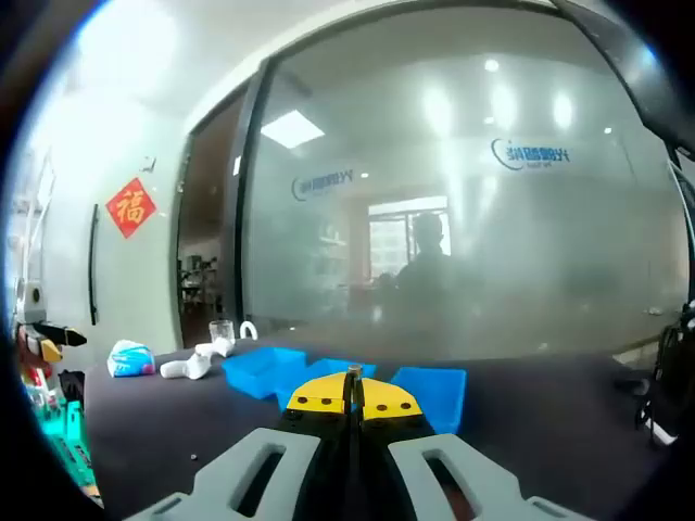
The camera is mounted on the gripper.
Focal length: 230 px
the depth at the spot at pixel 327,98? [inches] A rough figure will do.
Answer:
27 in
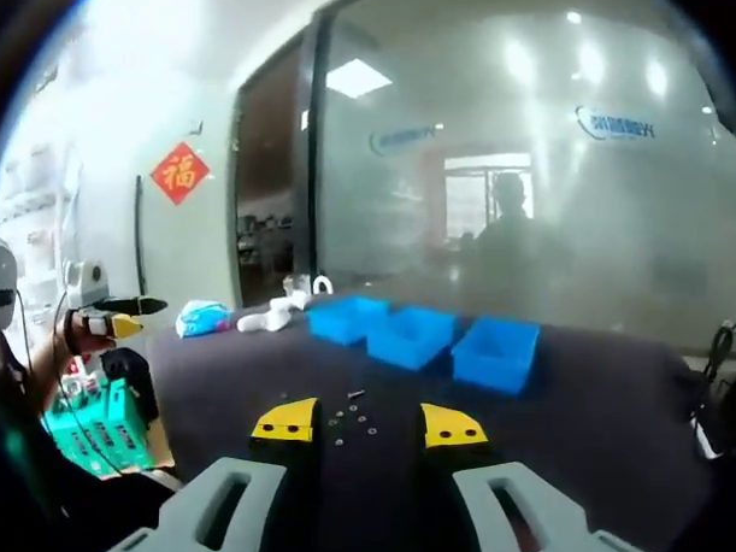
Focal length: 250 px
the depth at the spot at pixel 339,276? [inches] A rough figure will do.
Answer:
39 in
